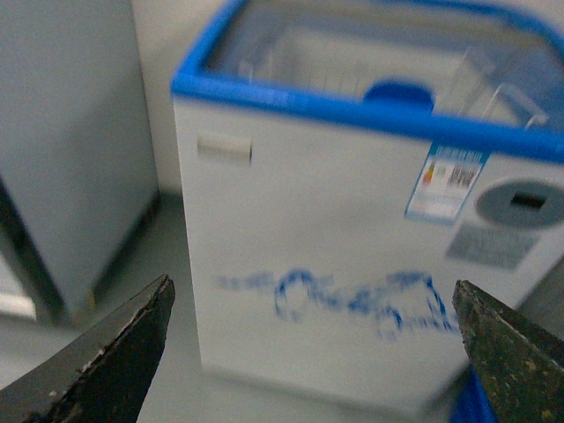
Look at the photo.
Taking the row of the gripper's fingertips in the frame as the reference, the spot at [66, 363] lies below it.
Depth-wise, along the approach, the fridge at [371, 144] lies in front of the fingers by 28.9 cm.
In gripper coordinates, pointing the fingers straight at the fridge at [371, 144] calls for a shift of 8.8 cm right and 5.3 cm down.
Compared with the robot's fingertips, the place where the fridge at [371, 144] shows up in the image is higher.
